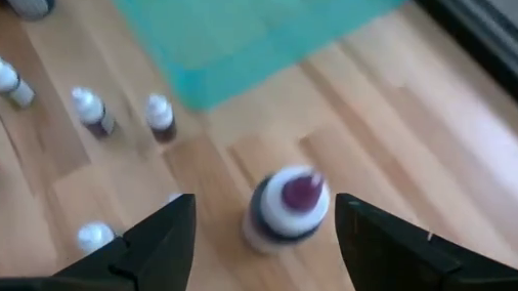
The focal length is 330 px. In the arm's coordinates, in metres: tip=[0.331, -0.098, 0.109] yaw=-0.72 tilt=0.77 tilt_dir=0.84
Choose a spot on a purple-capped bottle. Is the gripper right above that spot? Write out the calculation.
Purple-capped bottle: at (286, 208)
Going straight down, the gripper lands at: (259, 230)
Error right in the image ~ 0.009 m
Error up in the image ~ 0.005 m
Image right, in the arm's axes = (cos(yaw), sin(yaw)) = (cos(-0.72), sin(-0.72)) = (0.752, -0.659)
Image up, in the arm's axes = (-sin(yaw), cos(yaw)) = (0.659, 0.752)
Move = error right * image right + error up * image up = 0.009 * (0.752, -0.659) + 0.005 * (0.659, 0.752) = (0.010, -0.002) m
Target = tip + move = (0.331, -0.098) + (0.010, -0.002) = (0.341, -0.100) m
Distance to move = sqrt(0.010**2 + (-0.002)**2) = 0.010 m
Lined up (within 0.02 m)? 0.010 < 0.02, so yes
